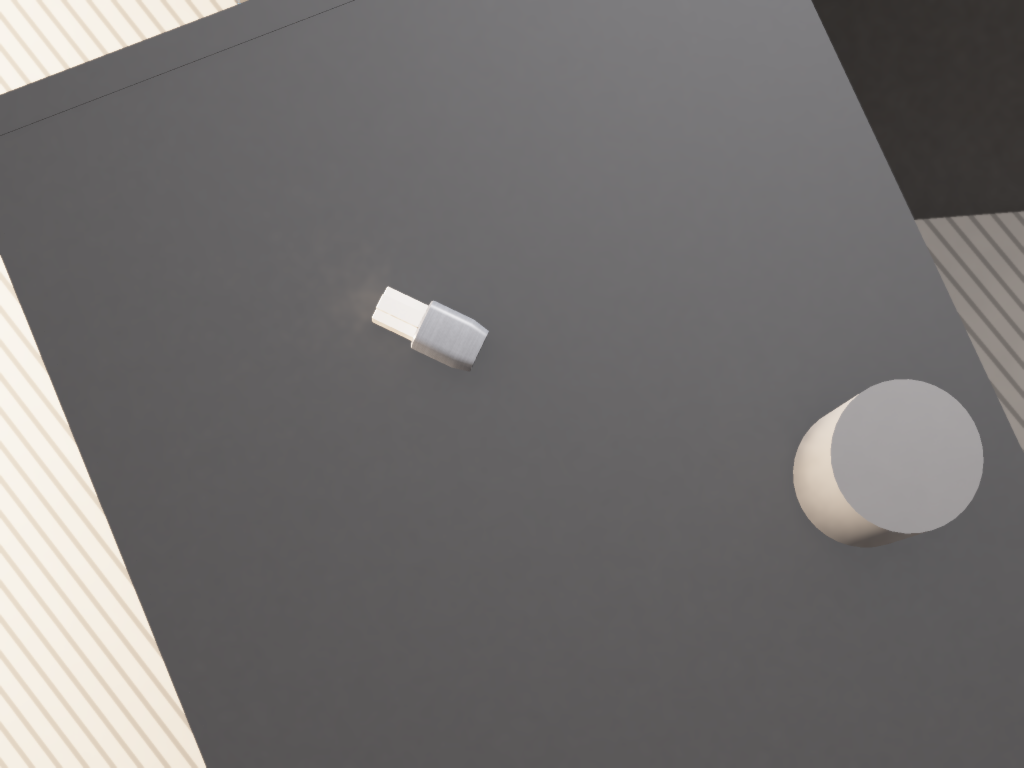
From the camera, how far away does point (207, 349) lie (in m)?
0.622

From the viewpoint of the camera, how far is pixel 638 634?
61.6cm

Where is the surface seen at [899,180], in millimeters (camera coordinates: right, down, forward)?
(238, -125, 1173)

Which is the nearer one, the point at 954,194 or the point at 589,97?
the point at 589,97

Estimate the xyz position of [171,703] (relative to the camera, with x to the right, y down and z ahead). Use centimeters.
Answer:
(-21.4, 20.1, 120.0)

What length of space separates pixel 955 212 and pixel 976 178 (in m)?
0.088

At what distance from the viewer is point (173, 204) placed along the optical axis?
629 mm

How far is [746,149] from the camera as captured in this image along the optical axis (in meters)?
0.646

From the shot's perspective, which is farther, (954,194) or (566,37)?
(954,194)

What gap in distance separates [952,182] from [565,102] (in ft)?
1.983

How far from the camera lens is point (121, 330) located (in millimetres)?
621

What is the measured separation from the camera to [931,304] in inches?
25.27

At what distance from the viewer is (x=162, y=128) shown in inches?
24.92

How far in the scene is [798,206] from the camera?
2.113 ft

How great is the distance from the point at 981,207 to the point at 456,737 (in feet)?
2.532

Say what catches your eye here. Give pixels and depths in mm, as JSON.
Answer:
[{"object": "cylinder", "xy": [889, 464], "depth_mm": 578}]

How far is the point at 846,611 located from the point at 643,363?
0.343ft
